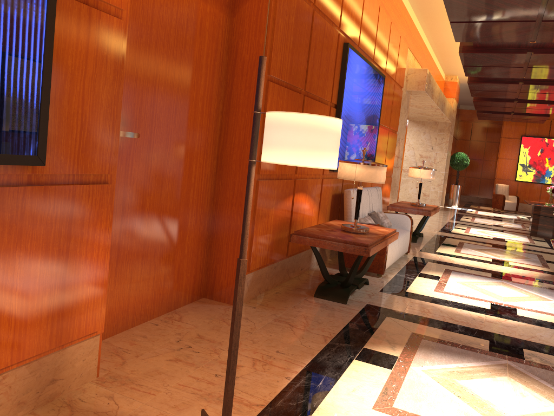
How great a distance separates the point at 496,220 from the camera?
44.7ft

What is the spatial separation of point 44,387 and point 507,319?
381cm

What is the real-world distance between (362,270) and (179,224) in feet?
6.95

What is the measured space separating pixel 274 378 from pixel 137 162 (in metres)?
1.57

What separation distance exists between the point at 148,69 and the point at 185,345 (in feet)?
5.84

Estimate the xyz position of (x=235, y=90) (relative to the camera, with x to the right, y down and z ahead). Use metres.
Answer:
(-0.34, -0.80, 3.88)

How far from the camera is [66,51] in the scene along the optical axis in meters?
2.05

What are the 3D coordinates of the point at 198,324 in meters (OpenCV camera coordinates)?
(-0.56, 0.97, 3.45)

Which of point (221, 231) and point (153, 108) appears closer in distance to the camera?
point (153, 108)

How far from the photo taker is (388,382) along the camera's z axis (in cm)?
285

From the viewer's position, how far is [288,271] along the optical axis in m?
4.87

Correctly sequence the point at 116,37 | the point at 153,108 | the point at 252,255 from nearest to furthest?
the point at 116,37, the point at 153,108, the point at 252,255

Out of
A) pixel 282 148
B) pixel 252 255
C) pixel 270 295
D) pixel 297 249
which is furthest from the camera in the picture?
pixel 297 249

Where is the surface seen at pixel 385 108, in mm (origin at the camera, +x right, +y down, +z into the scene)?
(1744, -1288, 7709)

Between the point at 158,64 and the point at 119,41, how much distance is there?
84cm

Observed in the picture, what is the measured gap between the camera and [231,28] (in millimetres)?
3879

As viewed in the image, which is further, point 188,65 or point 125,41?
point 188,65

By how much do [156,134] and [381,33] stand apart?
184 inches

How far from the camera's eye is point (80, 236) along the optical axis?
2.25 m

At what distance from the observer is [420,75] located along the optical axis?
9.22 m

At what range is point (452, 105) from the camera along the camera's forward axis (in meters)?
14.8

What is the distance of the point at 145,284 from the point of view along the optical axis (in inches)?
131

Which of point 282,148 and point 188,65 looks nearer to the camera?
point 282,148
